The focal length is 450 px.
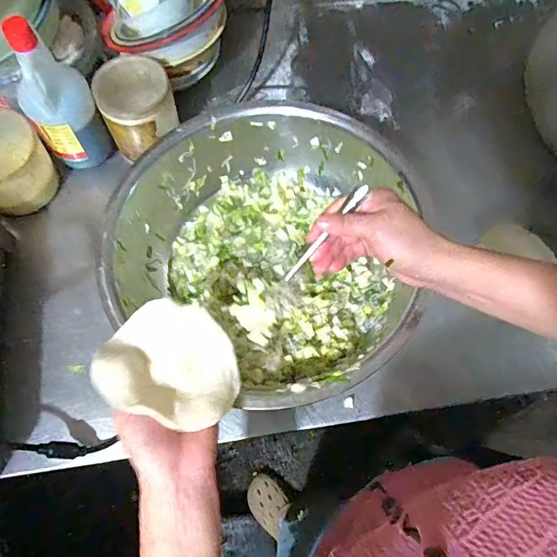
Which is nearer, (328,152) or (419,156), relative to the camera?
(328,152)

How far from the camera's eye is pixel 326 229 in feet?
1.29

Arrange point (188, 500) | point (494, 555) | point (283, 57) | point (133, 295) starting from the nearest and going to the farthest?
point (494, 555) → point (188, 500) → point (133, 295) → point (283, 57)

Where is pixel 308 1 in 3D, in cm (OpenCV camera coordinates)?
(5.2, -48.5, 79.1)

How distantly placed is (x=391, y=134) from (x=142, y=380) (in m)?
0.55

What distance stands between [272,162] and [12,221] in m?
0.38

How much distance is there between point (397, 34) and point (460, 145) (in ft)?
0.88

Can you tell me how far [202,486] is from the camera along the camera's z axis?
1.176 ft

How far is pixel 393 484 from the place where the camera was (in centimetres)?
40.8

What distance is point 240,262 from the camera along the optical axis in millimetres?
615

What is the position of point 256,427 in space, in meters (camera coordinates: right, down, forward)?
(-0.027, 0.188, 0.569)

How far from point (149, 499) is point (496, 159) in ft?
2.19

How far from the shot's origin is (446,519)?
263 mm

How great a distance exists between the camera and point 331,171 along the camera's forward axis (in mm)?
628

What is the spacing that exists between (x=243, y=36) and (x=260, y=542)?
50.59 inches

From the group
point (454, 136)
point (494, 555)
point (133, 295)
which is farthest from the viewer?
point (454, 136)

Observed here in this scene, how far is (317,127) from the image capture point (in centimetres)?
58.6

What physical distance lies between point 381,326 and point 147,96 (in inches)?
16.56

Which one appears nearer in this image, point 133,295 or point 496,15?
point 133,295

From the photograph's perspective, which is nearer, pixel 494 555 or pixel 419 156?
pixel 494 555

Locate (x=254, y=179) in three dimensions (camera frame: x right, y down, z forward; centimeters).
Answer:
(-3.5, -14.4, 65.5)

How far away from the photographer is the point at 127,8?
2.011 feet

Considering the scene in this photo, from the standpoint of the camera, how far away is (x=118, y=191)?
54.6 cm
